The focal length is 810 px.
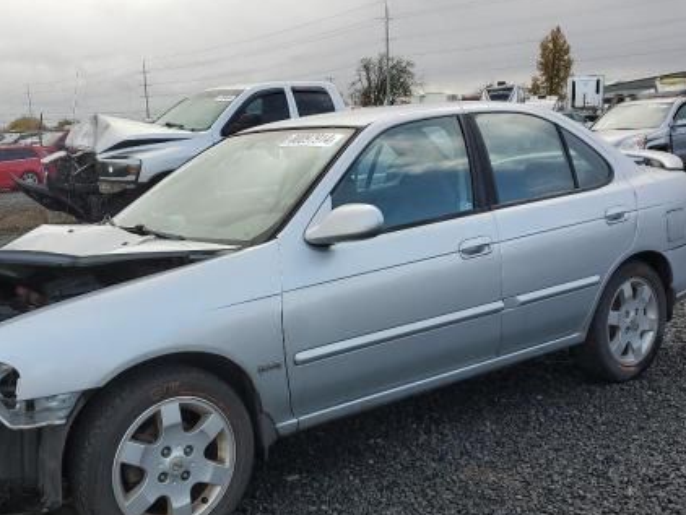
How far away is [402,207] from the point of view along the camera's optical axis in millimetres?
3835

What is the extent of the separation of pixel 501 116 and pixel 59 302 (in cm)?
259

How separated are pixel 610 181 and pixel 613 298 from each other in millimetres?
668

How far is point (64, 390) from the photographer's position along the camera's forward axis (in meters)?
2.73

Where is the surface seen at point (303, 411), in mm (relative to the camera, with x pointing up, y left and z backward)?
(-656, 169, -3407)

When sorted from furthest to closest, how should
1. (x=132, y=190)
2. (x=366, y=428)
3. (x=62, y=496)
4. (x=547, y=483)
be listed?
1. (x=132, y=190)
2. (x=366, y=428)
3. (x=547, y=483)
4. (x=62, y=496)

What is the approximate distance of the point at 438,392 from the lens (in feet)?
15.7

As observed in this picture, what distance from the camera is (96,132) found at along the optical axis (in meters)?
10.8

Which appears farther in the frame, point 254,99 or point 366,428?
point 254,99

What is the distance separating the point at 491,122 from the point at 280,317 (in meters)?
1.80

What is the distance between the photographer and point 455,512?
3.32 metres

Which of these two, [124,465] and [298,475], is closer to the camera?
[124,465]

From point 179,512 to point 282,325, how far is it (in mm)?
831

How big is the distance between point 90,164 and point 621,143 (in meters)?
8.69

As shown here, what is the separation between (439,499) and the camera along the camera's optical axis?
11.3 feet

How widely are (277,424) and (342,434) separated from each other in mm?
938

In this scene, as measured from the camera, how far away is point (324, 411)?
11.4 ft

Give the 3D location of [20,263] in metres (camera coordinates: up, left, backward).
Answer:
(-0.02, 1.25, -3.05)

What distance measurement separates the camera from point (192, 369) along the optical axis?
10.0 feet

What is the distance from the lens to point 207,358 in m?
3.11

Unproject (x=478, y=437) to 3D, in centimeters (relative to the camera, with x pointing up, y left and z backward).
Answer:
(-91, -68, -410)

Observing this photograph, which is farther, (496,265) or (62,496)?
(496,265)

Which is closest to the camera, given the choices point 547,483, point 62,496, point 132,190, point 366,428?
point 62,496
